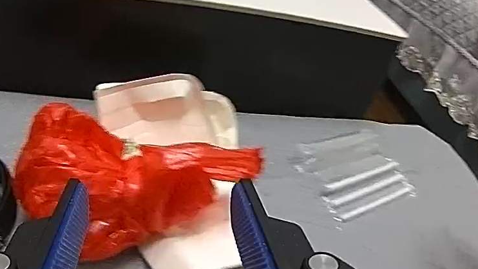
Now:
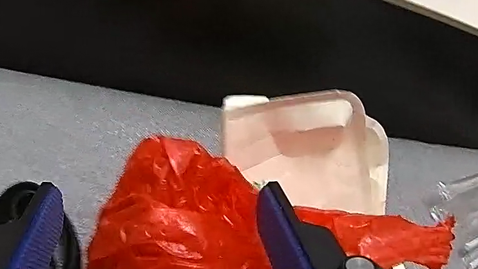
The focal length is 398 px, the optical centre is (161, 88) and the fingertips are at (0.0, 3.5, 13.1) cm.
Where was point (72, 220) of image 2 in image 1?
[6, 164]
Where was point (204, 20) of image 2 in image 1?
[95, 39]
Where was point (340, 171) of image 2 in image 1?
[192, 130]
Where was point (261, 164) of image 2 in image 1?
[128, 126]
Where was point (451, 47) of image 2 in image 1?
[310, 39]
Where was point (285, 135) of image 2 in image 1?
[142, 106]
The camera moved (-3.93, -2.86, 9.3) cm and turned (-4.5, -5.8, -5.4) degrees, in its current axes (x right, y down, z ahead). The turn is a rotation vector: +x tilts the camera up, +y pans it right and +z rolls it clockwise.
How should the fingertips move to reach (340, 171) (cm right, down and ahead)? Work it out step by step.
Match in image 1: (192, 130)
Lens distortion: too large to triangulate
Depth by eye ≈ 17.0 cm
Right of the camera ≈ 8.4 cm
Down from the camera ≈ 3.9 cm
From the fingertips = (right, down, depth) − fingertips = (8.4, 3.9, 17.0) − (0.0, 3.5, 13.1) = (8.4, 0.4, 3.9) cm
Is that point where the fingertips would close? no
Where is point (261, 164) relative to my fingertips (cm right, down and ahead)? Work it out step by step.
Match in image 1: (128, 126)
Lens distortion: small
Without the rotation = (128, 126) rotated by (4.5, 5.8, 5.4) degrees = (166, 93)
Parallax in x = 166 − 261 = -95 px
Pixels from centre = 166 − 161 = 5 px
Depth = (focal length × move right − pixels from centre × move ahead) ÷ parallax = (398 × (-3.93) − 5 × 9.3) ÷ (-95) = (-1564.14 − 46.5) ÷ (-95) = -1610.64 ÷ (-95) = 17.0 cm
Right of the camera ≈ 4.4 cm
Down from the camera ≈ 3.3 cm
From the fingertips = (right, down, depth) − fingertips = (4.4, 3.3, 17.0) − (0.0, 3.5, 13.1) = (4.4, -0.2, 3.9) cm
Is that point where the fingertips would close? no
